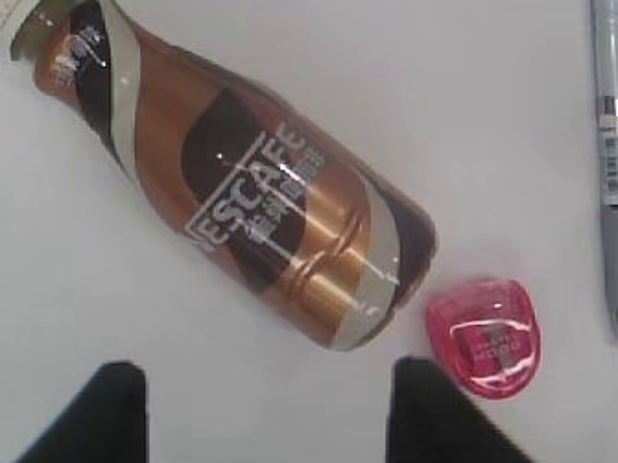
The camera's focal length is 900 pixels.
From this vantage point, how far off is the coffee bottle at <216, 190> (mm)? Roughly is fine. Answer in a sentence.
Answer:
From the viewpoint of this photo, the coffee bottle at <216, 190> is 275 mm away.
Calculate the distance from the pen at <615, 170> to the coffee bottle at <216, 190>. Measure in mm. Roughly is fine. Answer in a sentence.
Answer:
In the real scene, the pen at <615, 170> and the coffee bottle at <216, 190> are separated by 159 mm, point to point.
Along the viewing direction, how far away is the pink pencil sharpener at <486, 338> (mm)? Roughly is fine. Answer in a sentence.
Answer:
Seen from the camera, the pink pencil sharpener at <486, 338> lies at a depth of 333 mm.
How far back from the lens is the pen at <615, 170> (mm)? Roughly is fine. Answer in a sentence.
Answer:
Looking through the camera, the pen at <615, 170> is about 347 mm away.
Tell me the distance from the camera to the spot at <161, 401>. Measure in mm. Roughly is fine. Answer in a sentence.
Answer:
The spot at <161, 401> appears at a camera distance of 331 mm.
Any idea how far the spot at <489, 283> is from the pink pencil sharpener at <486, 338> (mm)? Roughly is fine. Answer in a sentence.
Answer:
The 3D distance between the spot at <489, 283> and the pink pencil sharpener at <486, 338> comes to 22 mm.
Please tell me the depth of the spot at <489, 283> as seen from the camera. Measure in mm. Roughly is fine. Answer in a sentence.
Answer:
The camera sees the spot at <489, 283> at a depth of 343 mm.
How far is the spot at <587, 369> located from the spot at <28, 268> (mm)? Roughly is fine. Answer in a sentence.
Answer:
The straight-line distance between the spot at <587, 369> and the spot at <28, 268> is 213 mm.
